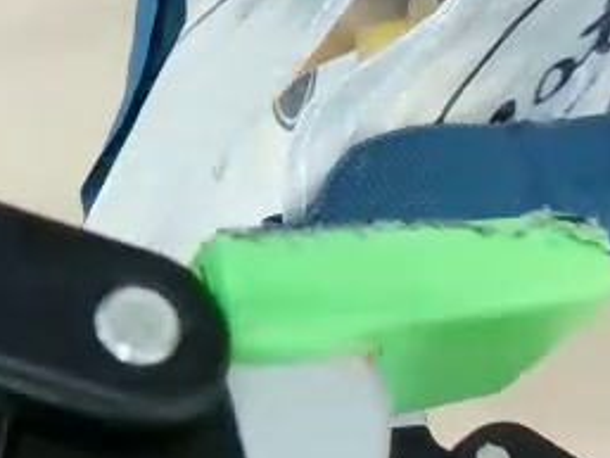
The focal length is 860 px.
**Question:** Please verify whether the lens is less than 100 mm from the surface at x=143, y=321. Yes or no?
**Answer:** yes

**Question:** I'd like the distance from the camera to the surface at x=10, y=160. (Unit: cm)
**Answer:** 39 cm

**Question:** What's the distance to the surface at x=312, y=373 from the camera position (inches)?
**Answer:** 3 in

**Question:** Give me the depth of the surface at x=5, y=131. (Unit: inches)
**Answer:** 15 in

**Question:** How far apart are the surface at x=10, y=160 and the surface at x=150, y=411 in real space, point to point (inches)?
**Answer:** 14 in

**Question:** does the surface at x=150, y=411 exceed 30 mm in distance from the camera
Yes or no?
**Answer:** yes

